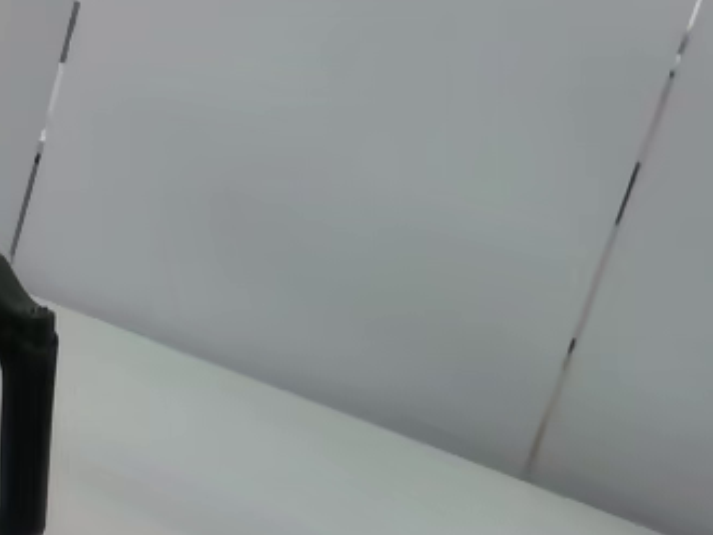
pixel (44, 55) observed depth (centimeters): 85
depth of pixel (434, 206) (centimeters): 84
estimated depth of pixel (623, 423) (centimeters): 84
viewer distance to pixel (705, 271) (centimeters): 82
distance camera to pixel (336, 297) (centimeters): 86
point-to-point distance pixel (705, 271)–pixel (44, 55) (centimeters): 44
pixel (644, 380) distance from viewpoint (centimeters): 83
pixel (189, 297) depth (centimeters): 88
